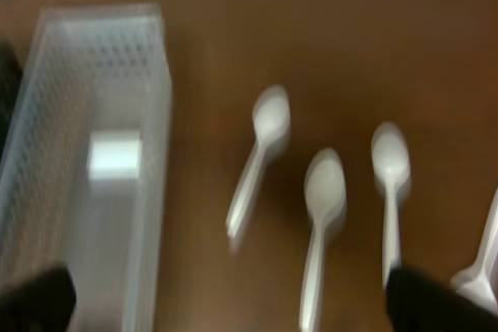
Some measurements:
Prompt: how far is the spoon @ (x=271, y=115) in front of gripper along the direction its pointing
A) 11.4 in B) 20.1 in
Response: A

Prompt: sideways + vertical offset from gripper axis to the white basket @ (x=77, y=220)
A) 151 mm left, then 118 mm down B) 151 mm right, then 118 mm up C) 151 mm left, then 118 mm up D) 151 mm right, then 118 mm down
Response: A

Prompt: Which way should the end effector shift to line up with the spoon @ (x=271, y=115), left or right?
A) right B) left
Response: A

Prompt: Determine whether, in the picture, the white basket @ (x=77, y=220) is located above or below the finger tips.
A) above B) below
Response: A

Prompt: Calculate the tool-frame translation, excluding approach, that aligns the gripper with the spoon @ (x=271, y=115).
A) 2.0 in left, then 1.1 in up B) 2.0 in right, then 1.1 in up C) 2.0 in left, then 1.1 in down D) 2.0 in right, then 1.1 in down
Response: D

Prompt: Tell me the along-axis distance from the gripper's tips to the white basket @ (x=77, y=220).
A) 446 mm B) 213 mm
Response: B

